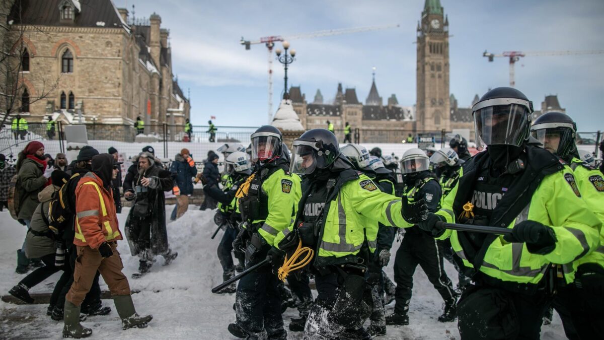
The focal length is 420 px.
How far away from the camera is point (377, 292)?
533cm

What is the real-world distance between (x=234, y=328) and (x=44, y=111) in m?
36.7

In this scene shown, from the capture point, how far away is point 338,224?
354 cm

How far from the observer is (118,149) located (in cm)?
2198

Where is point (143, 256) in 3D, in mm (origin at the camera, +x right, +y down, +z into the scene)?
(-2775, 1513, 7324)

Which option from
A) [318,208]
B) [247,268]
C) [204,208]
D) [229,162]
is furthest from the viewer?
[204,208]

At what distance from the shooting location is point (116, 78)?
1409 inches

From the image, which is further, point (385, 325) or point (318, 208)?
point (385, 325)

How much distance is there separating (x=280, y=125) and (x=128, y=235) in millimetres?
9736

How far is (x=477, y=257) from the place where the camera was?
8.91ft

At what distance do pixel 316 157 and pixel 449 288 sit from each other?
9.93 feet

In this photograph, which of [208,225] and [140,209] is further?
[208,225]

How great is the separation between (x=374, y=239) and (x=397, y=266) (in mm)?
2072

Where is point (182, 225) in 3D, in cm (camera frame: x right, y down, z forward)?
(-253, 119, 891)

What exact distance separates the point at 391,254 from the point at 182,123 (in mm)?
56628

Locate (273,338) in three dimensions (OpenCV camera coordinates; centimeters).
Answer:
(-32, 188, 468)

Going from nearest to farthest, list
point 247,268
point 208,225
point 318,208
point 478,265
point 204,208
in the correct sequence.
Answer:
point 478,265
point 318,208
point 247,268
point 208,225
point 204,208

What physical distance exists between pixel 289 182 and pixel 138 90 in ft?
140

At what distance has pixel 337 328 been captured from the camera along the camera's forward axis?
3404 mm

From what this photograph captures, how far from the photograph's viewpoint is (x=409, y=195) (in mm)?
5941

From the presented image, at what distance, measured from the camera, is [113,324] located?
17.2 ft

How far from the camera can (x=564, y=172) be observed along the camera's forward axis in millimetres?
2545

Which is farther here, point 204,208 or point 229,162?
point 204,208
